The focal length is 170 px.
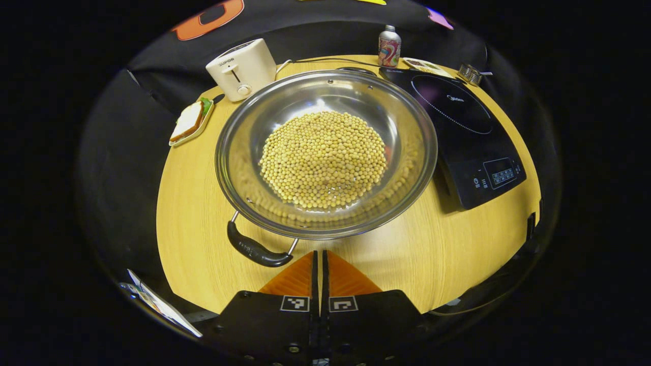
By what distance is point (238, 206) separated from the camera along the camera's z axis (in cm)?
15.2

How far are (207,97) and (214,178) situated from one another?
441mm

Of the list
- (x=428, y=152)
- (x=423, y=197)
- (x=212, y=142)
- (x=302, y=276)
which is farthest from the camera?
(x=212, y=142)

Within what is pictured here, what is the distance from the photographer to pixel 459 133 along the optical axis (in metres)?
0.167

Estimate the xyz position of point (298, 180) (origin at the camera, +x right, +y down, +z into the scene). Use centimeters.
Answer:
(-3.5, -1.0, 22.1)

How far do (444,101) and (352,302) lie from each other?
1.133ft

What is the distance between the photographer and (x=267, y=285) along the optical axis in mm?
84

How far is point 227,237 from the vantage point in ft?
0.691

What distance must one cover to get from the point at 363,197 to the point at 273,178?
128 mm

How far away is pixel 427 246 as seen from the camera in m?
0.178

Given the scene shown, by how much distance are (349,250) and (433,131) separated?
19.1cm

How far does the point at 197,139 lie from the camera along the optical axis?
30.0 centimetres

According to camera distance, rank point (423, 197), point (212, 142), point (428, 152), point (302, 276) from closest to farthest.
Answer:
point (302, 276), point (428, 152), point (423, 197), point (212, 142)

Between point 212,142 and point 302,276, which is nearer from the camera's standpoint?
point 302,276

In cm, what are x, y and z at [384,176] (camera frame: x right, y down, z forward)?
(7.8, -1.4, 20.0)

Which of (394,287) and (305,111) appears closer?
(394,287)

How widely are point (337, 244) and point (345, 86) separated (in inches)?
10.54

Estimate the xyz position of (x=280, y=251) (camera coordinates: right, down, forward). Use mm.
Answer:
(-60, 100, 199)

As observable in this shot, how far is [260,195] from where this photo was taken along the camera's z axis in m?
0.194

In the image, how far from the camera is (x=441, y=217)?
7.38 inches

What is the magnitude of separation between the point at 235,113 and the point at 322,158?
0.519 feet

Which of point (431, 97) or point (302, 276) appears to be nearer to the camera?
point (302, 276)

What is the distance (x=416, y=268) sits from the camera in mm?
169
